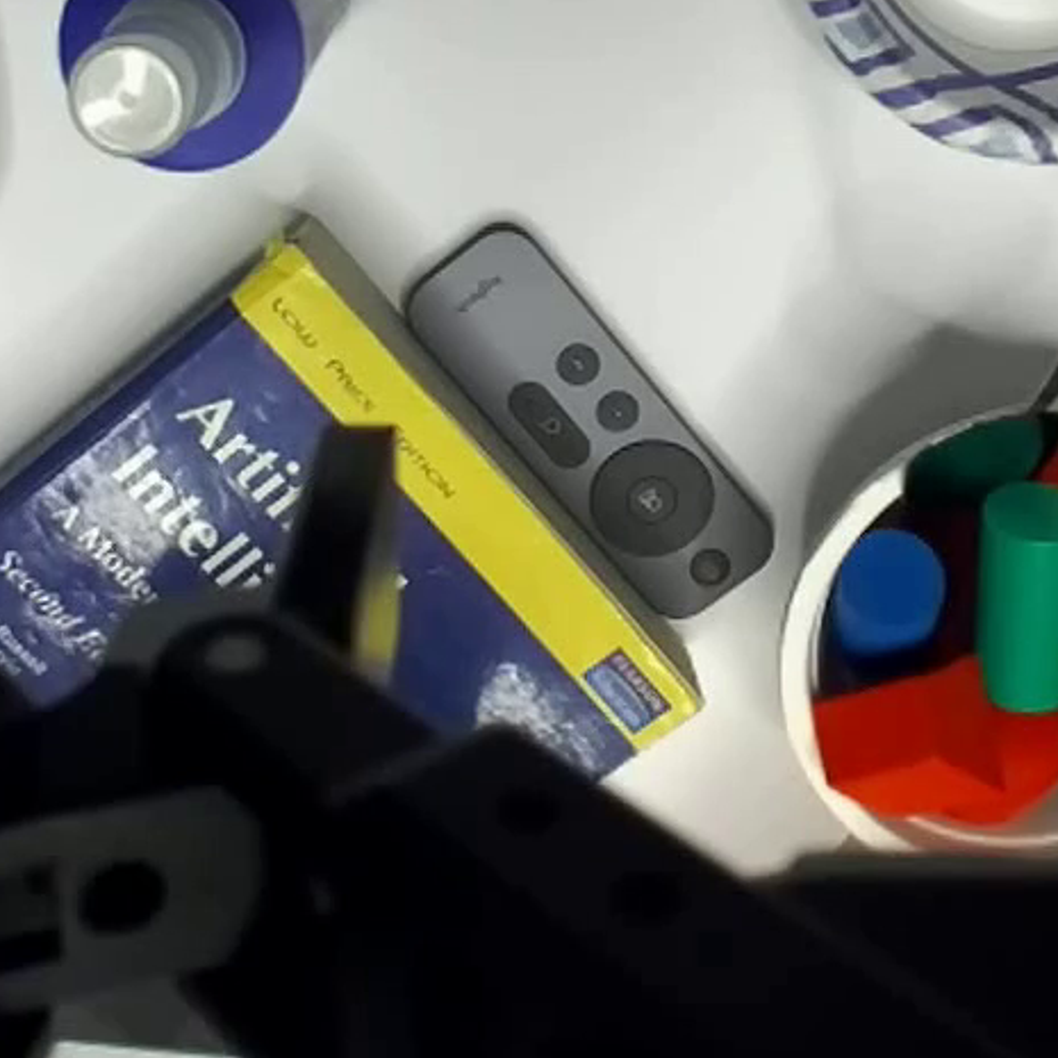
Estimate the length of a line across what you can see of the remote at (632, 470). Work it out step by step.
Real size: about 13.9 cm
Edges: (450, 258), (731, 586)
Size in pixels = sqrt((731 - 450)^2 + (586 - 258)^2) = 432 px
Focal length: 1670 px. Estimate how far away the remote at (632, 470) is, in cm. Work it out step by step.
Distance from the camera = focal length * real size / size in pixels = 1670 * 13.9 / 432 = 53.7 cm
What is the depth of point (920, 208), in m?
0.502
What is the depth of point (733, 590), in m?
0.534
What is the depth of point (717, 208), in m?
0.500
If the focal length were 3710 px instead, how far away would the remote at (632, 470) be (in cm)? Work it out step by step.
Distance from the camera = focal length * real size / size in pixels = 3710 * 13.9 / 432 = 119.4 cm
